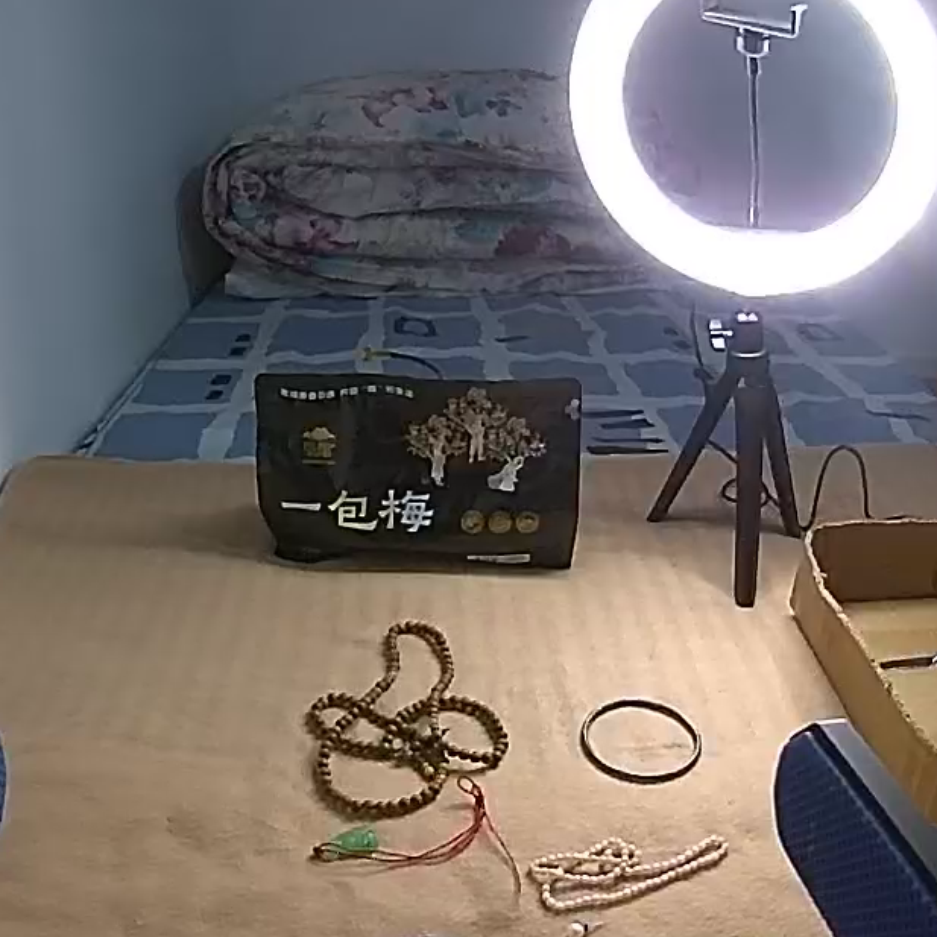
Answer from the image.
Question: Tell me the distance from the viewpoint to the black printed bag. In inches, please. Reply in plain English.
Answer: I'd estimate 26.4in.

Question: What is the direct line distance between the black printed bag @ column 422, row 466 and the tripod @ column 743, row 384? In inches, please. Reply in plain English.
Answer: Best guess: 9.4in.

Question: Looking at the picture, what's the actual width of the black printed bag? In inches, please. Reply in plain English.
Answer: It's about 5.1in across.

